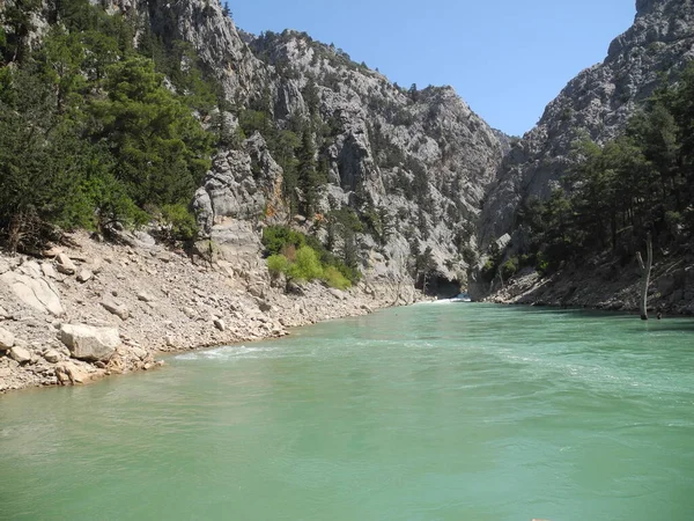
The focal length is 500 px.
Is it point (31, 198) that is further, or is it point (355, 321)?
point (355, 321)

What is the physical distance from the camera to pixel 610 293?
46.9 m

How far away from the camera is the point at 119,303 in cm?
2088

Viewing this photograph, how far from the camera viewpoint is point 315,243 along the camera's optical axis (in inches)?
2758

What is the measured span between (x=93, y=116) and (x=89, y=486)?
39.1 meters

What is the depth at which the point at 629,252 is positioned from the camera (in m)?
50.2

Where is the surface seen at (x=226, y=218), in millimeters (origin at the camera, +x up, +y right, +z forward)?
(3995, -11438, 47094)

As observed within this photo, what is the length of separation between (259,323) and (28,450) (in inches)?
810

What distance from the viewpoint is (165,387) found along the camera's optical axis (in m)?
14.1

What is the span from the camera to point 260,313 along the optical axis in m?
32.3

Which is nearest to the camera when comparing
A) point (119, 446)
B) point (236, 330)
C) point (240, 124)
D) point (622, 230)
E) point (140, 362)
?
point (119, 446)

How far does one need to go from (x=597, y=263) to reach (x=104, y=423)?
58.1 m

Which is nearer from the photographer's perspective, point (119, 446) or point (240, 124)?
point (119, 446)

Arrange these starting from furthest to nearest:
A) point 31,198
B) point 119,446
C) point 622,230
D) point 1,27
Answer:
point 622,230 → point 1,27 → point 31,198 → point 119,446

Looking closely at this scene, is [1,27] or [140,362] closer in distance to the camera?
[140,362]

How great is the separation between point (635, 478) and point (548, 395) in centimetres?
540

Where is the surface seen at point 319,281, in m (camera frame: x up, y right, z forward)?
(-2.57, -3.27, 59.84)

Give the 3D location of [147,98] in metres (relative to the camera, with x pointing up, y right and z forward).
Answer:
(13.72, -16.96, 42.31)

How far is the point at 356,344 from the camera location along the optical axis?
25391mm

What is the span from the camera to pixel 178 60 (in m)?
74.0

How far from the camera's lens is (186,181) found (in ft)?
132

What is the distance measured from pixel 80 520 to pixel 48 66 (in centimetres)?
4685

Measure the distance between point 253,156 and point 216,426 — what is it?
61807 millimetres
